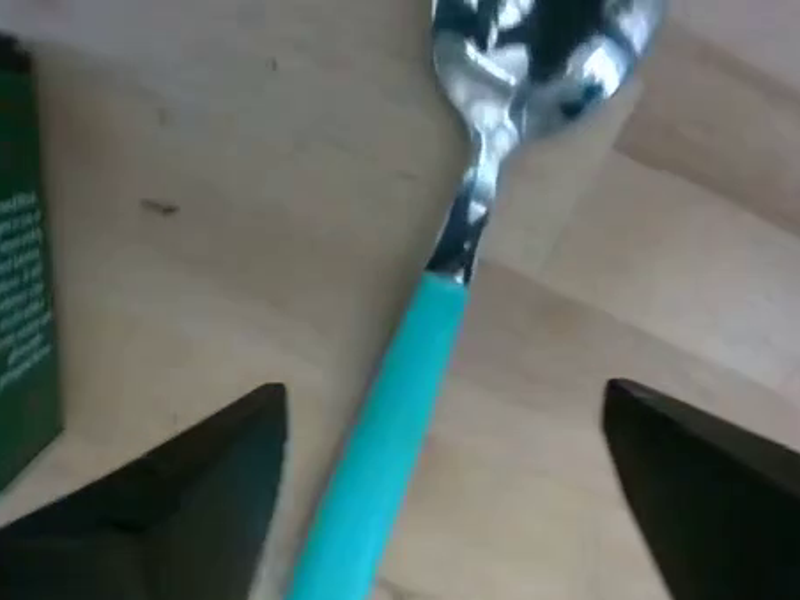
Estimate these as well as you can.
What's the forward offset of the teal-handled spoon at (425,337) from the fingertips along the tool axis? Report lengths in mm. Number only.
10
